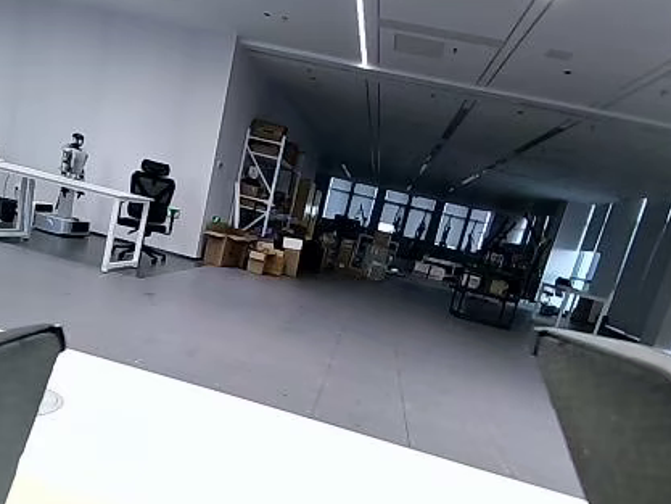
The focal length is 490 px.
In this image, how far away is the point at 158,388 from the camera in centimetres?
47.6

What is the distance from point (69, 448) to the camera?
0.350 meters

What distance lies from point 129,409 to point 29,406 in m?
0.389

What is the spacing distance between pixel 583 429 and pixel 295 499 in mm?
323

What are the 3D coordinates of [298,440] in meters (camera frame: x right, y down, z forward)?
(-0.034, 0.175, 0.436)

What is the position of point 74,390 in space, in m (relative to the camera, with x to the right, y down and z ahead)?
(-0.246, 0.130, 0.436)

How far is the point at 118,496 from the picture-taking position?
313 mm

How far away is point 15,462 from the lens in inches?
3.02

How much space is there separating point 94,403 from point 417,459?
1.006 feet

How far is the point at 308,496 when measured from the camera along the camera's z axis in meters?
0.359

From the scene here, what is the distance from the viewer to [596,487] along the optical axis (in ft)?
0.254

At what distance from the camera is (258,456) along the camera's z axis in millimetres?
398

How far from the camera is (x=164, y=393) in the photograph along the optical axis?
1.535 ft

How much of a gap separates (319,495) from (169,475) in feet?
0.383

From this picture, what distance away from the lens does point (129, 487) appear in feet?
1.068

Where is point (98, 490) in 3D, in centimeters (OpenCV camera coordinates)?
(-16.4, 16.5, 31.4)

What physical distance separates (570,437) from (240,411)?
0.426 meters
